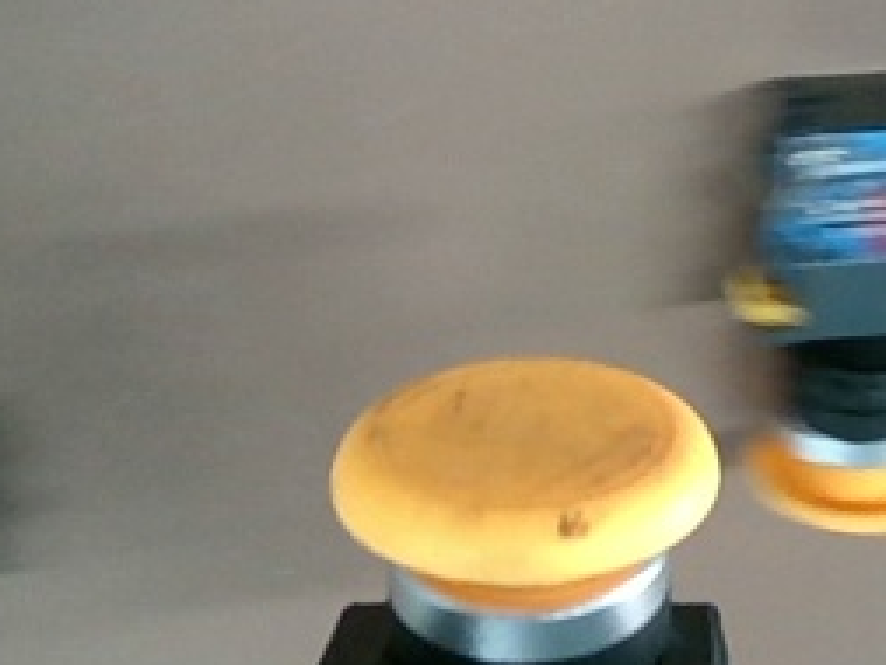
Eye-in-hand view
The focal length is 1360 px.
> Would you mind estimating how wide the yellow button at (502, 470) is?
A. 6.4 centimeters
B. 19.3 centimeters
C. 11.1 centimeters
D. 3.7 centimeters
D.
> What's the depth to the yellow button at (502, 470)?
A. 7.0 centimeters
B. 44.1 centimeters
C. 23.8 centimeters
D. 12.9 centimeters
D.
